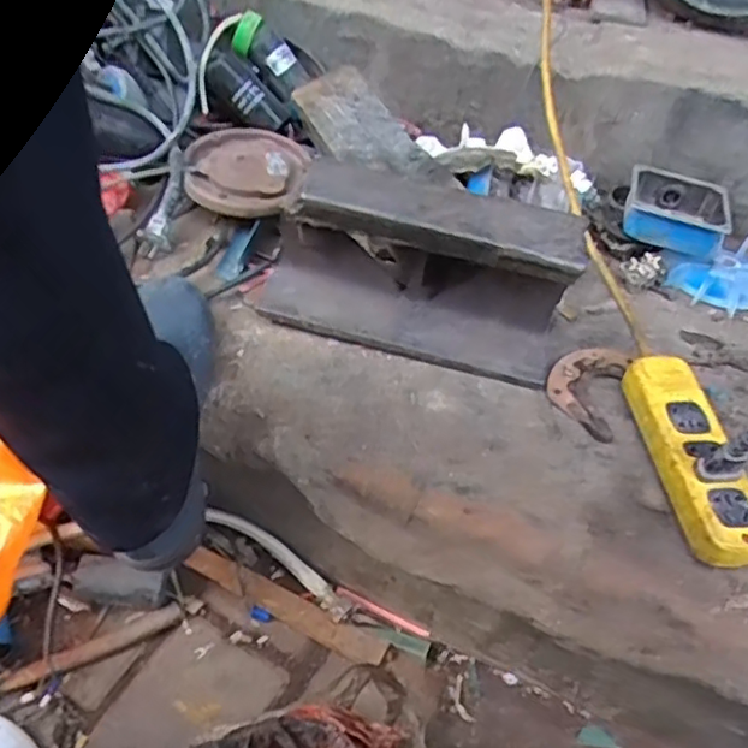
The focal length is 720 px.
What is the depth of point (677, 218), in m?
0.771
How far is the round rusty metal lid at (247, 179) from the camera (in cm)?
77.1
